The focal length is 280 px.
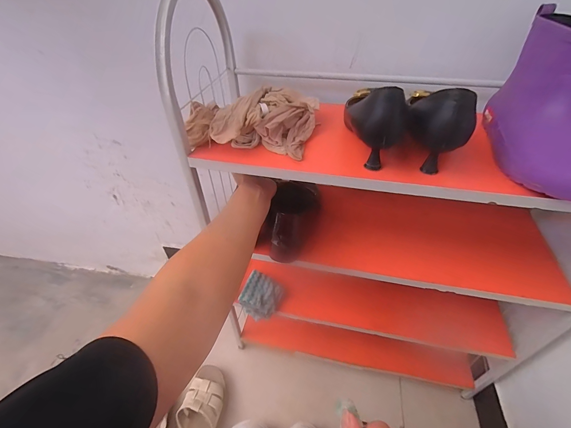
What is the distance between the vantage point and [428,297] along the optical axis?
0.646 meters

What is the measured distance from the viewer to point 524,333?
1.906 feet

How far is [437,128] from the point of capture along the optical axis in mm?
315

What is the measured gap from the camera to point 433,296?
64.2 cm

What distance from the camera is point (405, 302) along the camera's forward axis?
661 mm

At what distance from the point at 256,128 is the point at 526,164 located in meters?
0.340

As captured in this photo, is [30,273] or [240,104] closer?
[240,104]

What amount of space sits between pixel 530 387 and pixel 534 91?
57.4 centimetres

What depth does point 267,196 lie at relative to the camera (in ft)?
1.448

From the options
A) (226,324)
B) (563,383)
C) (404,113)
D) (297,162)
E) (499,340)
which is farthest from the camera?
(226,324)

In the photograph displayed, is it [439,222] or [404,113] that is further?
[439,222]

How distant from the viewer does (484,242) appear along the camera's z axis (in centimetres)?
55.1

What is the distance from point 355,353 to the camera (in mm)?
794

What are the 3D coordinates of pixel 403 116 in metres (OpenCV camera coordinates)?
(0.133, -0.111, 0.323)

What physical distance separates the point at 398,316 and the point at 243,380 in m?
0.462

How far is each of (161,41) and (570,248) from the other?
2.376 ft

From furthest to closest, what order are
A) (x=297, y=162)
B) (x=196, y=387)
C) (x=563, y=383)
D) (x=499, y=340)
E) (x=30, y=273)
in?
1. (x=30, y=273)
2. (x=196, y=387)
3. (x=499, y=340)
4. (x=563, y=383)
5. (x=297, y=162)

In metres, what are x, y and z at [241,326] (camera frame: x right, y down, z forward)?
(-0.122, 0.315, 0.797)

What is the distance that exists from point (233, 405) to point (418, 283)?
0.612 metres

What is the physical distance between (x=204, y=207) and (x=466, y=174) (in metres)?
0.408

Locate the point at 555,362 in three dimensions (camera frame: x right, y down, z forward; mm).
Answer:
(495, 273, 526)

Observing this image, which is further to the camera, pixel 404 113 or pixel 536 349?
pixel 536 349

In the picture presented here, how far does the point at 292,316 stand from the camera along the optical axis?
0.634 meters
